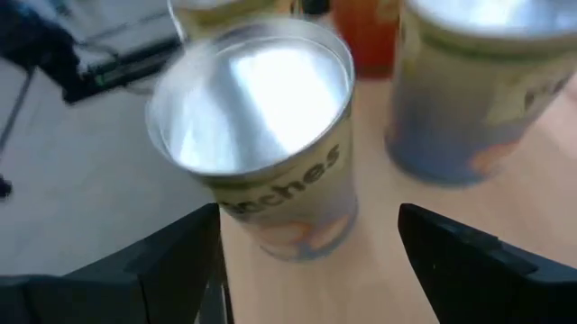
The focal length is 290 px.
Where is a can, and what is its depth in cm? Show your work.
Location: (249, 108)
Edges: (214, 197), (350, 54)
Size in pixels = sqrt((350 - 214)**2 + (197 - 54)**2) = 197 px
Physical size ~ 6.5 cm
Depth = focal length * physical size / size in pixels = 290 * 6.5 / 197 = 9.6 cm
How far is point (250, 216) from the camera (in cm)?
10.4
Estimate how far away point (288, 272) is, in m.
0.155
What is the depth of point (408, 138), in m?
0.144
